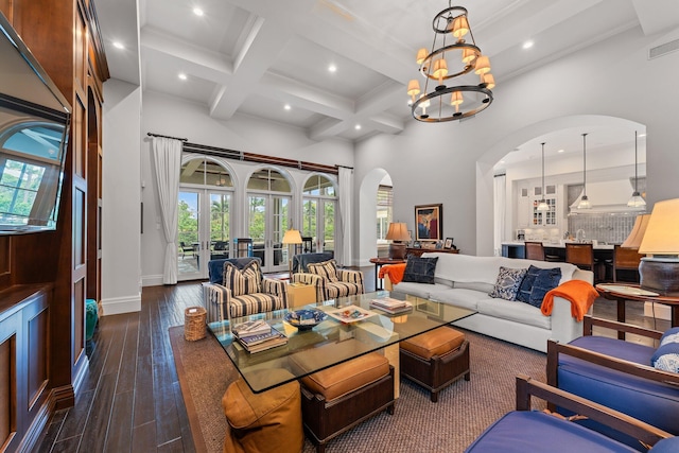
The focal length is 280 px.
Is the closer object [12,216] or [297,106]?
[12,216]

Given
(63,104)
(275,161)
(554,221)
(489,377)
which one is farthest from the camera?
(554,221)

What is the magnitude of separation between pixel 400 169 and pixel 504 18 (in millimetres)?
4000

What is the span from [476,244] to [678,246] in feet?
12.3

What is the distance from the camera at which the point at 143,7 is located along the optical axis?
3562mm

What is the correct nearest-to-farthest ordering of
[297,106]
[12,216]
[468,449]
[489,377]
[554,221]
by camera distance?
[468,449], [12,216], [489,377], [297,106], [554,221]

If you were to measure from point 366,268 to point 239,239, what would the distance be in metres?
3.78

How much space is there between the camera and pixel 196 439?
1732mm

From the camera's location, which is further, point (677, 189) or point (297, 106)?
point (297, 106)

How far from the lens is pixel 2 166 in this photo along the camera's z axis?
1.28 meters

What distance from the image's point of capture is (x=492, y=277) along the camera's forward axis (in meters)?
3.67

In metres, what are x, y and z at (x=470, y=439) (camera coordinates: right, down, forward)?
(0.79, 1.28, 1.71)

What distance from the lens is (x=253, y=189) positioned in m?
7.37

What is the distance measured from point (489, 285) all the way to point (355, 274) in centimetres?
182

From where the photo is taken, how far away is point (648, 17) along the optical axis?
3.31m

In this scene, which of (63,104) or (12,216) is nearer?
(12,216)

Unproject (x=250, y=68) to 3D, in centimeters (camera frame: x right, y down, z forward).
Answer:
(-141, -251, 452)

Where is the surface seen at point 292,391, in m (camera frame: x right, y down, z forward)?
(-0.27, 0.94, 1.61)

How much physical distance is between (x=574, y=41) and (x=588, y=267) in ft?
13.5

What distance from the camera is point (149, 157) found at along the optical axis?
589 cm

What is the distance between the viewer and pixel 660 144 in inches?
141

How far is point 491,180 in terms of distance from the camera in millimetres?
5895

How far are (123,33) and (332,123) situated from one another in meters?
4.57
